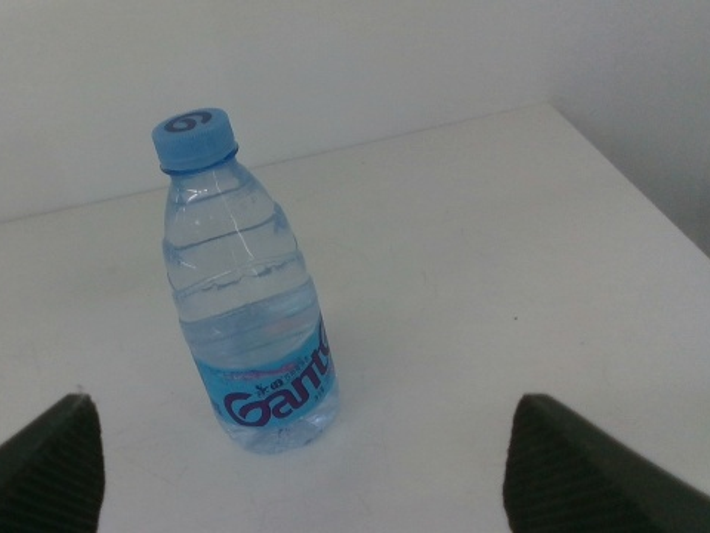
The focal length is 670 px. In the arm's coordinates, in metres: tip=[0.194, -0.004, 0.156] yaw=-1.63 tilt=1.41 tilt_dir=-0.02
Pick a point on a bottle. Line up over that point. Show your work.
Bottle: pixel (246, 296)
Spot straight below the gripper: below the image
Error right in the image ≈ -0.030 m
Error up in the image ≈ 0.152 m
Image right, in the arm's axes = (cos(yaw), sin(yaw)) = (cos(-1.63), sin(-1.63)) = (-0.059, -0.998)
Image up, in the arm's axes = (-sin(yaw), cos(yaw)) = (0.998, -0.059)
Move = error right * image right + error up * image up = -0.030 * (-0.059, -0.998) + 0.152 * (0.998, -0.059) = (0.153, 0.021) m
New position = tip + move = (0.194, -0.004) + (0.153, 0.021) = (0.347, 0.017) m
Distance to move = sqrt(0.153^2 + 0.021^2) = 0.154 m
Already lined up (within 0.02 m)? 0.154 >= 0.02, so no
